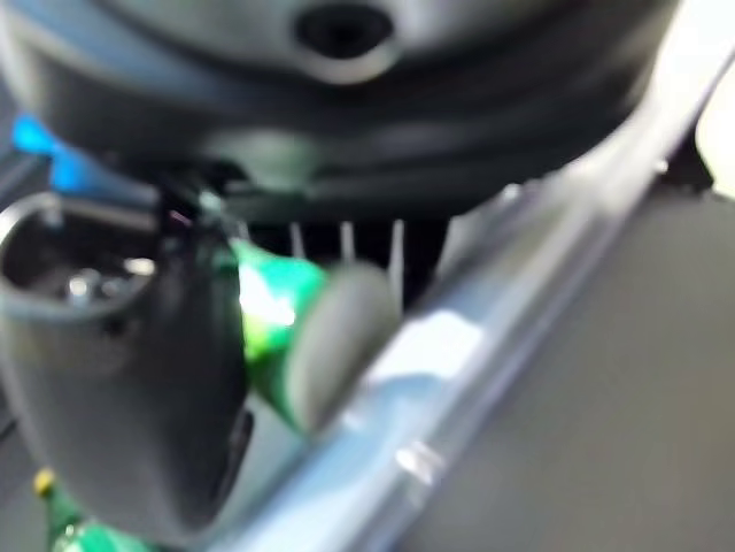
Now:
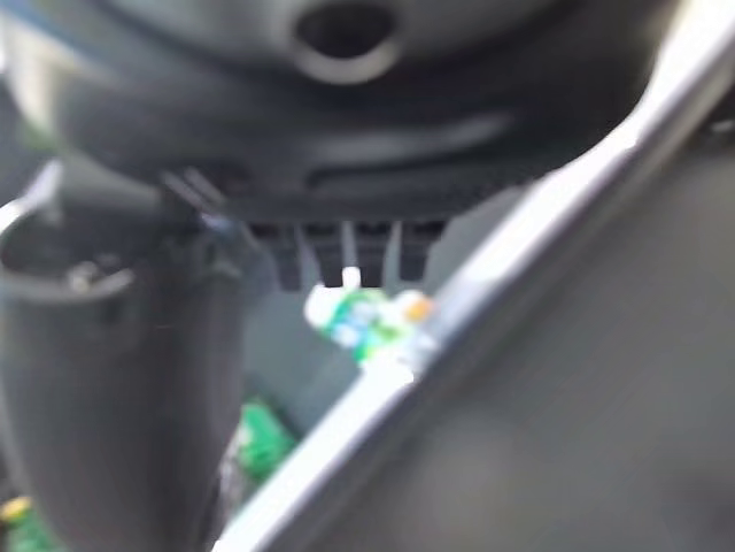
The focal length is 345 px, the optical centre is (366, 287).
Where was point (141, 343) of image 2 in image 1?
moved
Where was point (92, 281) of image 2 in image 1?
moved
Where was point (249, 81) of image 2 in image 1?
on the gripper
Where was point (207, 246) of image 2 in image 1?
on the gripper
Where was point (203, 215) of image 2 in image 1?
on the gripper
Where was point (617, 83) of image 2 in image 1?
on the gripper
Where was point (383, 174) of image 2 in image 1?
on the gripper
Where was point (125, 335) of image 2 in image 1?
moved
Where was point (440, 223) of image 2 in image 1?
on the gripper
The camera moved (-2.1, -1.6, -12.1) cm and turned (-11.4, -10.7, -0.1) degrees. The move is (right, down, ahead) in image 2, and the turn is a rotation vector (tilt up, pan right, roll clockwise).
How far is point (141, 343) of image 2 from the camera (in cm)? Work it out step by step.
In image 1: it moved, so can't triangulate
Estimated depth ~ 6.4 cm
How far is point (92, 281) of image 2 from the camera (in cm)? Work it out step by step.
In image 1: it moved, so can't triangulate
Estimated depth ~ 5.9 cm
